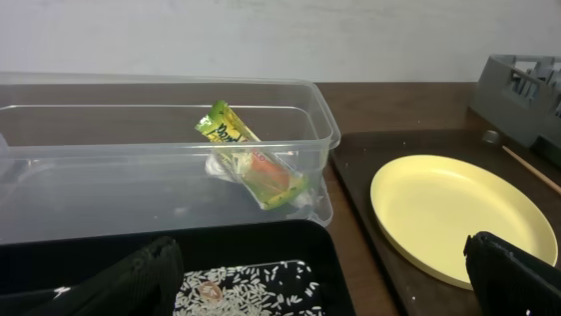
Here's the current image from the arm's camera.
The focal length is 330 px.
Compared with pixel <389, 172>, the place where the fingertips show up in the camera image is lower.
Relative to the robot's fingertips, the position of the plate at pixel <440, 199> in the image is higher.
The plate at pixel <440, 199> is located 31 centimeters from the end effector's fingertips.
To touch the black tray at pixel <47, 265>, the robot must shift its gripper 20 centimeters to the left, 11 centimeters down and 9 centimeters forward.
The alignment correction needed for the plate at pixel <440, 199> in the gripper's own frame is 14 centimeters to the right and 16 centimeters down.
